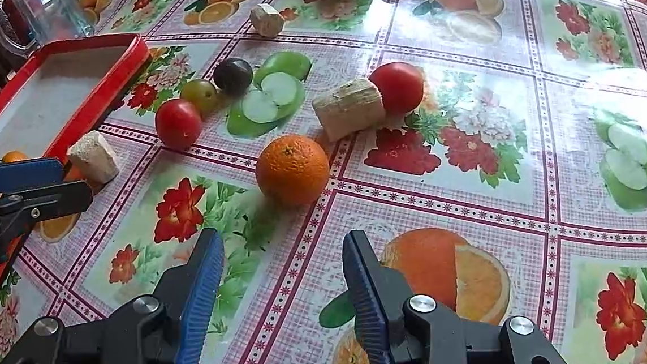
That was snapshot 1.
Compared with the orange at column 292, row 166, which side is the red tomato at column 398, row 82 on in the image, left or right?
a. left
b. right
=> b
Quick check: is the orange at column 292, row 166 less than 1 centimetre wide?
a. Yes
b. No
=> b
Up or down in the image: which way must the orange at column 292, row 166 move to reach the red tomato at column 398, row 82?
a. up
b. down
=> a
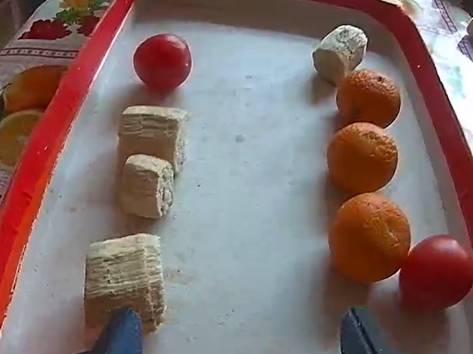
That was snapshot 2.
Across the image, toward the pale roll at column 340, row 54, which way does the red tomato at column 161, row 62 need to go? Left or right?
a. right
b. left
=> a
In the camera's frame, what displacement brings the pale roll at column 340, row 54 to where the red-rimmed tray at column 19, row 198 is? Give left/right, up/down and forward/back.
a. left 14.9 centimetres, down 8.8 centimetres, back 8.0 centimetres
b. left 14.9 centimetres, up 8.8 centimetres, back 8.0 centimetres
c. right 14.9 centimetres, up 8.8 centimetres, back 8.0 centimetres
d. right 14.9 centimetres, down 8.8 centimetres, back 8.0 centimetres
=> a
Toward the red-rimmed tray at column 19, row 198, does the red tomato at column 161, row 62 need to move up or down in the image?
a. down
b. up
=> a
